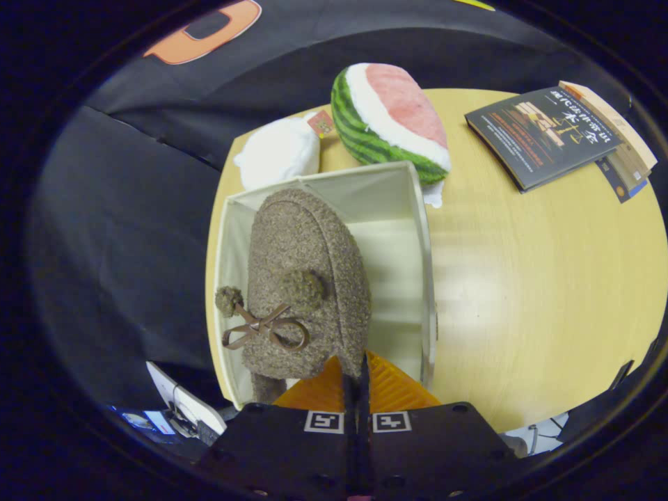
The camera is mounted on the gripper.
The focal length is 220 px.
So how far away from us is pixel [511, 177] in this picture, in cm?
~25.0 centimeters

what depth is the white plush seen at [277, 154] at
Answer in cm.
~29.8 centimeters

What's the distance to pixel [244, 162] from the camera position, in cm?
~32.7 centimeters

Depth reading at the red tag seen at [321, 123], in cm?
~30.9 centimeters

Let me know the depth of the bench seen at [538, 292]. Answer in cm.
~21.1 centimeters

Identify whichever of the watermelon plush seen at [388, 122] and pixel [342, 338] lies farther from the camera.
the watermelon plush seen at [388, 122]

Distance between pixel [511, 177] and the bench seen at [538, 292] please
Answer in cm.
~20.7 centimeters

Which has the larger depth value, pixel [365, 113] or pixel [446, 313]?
pixel [446, 313]

